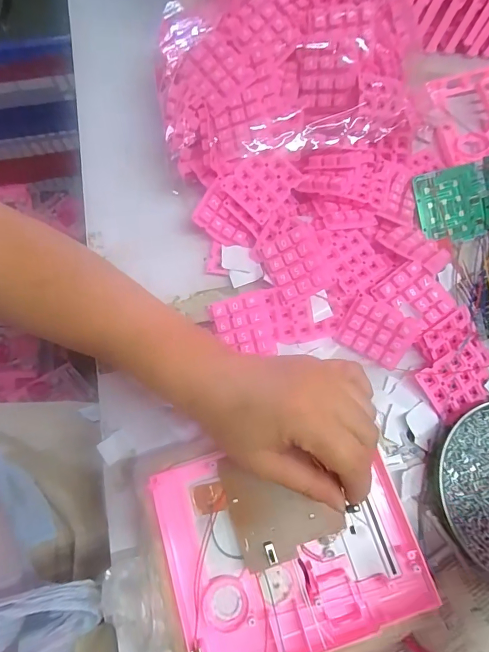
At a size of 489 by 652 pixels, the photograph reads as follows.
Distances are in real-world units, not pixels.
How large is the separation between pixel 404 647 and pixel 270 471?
0.180 metres

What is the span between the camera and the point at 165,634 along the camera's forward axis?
0.821 ft

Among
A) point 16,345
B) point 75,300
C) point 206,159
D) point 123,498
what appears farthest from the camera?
point 16,345

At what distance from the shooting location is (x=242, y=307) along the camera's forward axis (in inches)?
13.54

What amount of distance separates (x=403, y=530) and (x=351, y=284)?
0.194m

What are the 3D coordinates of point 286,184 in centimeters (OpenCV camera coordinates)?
(3.9, -12.9, 35.8)

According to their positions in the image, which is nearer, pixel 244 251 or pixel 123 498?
pixel 123 498

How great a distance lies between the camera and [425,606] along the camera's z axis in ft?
0.826

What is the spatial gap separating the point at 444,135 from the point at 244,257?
26.9cm

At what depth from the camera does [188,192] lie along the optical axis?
1.312 ft

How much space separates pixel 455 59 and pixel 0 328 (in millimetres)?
1076

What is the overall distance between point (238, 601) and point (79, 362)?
0.846m

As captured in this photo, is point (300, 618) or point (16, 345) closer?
point (300, 618)

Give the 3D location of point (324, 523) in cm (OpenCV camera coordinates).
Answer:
(5.5, 13.5, 27.0)

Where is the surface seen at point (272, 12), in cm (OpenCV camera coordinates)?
(2.4, -27.9, 34.8)

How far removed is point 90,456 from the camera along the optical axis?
0.396 metres

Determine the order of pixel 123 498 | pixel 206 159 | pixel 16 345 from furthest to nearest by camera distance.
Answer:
pixel 16 345 → pixel 206 159 → pixel 123 498

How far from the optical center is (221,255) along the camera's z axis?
14.29 inches

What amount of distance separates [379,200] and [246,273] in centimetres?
13.5

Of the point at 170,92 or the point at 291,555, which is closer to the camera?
the point at 291,555

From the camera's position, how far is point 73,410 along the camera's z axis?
45.3 centimetres

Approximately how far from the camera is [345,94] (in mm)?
353

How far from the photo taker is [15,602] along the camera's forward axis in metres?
0.221
